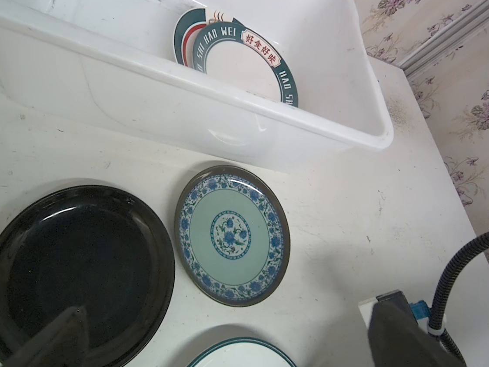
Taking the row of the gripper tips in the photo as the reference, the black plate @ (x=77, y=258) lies above it.
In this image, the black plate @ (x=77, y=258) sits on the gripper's left.
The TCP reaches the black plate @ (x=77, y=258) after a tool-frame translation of 136 mm to the left, 105 mm down and 129 mm forward.
